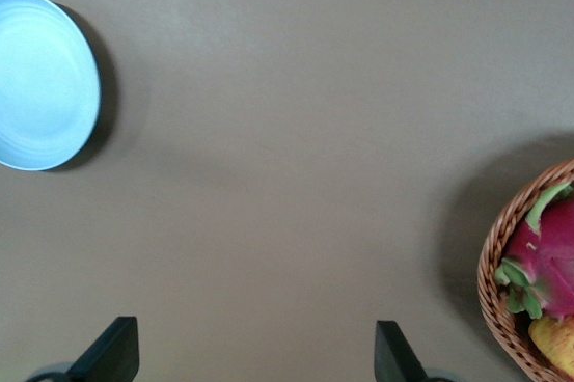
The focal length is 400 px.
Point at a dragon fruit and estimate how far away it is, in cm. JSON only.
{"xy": [554, 269], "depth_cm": 32.2}
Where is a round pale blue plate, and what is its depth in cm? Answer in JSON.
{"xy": [22, 67], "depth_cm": 46.6}
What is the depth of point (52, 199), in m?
0.50
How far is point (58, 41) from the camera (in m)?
0.45
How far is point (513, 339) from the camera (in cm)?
38.2
